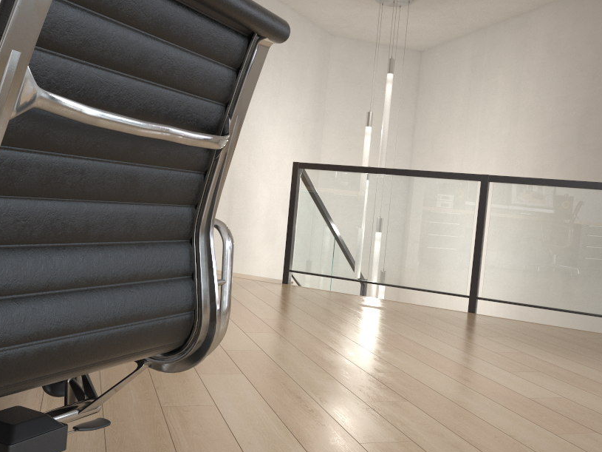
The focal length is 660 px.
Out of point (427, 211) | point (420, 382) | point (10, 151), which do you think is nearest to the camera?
point (10, 151)

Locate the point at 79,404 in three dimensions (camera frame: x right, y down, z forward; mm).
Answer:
(-376, 302, 1125)

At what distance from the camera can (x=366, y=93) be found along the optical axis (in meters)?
8.07

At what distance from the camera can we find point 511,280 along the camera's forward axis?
15.1 ft

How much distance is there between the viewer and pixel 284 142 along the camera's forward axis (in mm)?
7108

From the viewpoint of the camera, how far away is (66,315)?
0.85 metres

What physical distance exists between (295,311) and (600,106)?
10.2ft

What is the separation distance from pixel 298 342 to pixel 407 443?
4.27 feet

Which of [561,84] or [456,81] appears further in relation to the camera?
[456,81]

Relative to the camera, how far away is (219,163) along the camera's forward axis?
1.07 meters

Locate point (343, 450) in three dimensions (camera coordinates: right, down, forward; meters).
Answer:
(0.12, 0.65, 1.89)

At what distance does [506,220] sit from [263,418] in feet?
9.95

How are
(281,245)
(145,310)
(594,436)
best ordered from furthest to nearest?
(281,245), (594,436), (145,310)

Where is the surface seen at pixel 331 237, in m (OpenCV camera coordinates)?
(0.24, 0.09, 5.22)

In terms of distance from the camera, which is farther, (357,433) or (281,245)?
(281,245)

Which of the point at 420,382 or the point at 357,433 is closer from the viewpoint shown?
the point at 357,433

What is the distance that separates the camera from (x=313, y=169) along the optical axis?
5.30 metres

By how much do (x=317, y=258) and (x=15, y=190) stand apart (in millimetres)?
4543

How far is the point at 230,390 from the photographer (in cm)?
237

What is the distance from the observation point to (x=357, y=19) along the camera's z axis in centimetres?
711

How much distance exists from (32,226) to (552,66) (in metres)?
5.87

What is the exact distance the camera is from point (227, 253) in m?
1.14

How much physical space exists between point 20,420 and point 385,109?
5468 millimetres
